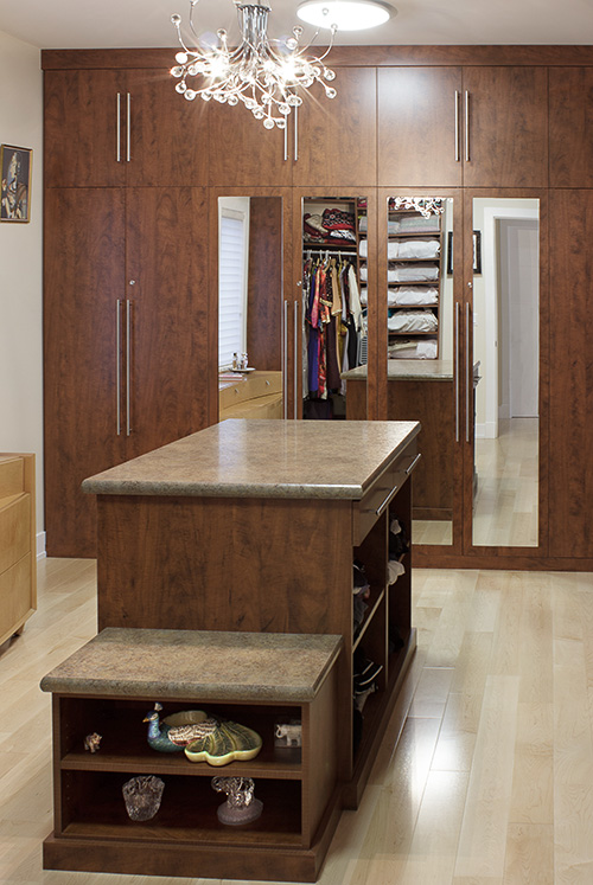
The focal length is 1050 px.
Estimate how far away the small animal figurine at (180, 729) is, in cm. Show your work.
Edges: (143, 720), (212, 732)
Actual span ≈ 16.3 cm
Span in pixels = √((212 - 143)² + (732 - 720)²) = 70 px
Distance from the camera = focal length × actual span / span in pixels = 1050 × 16.3 / 70 = 244.5 cm
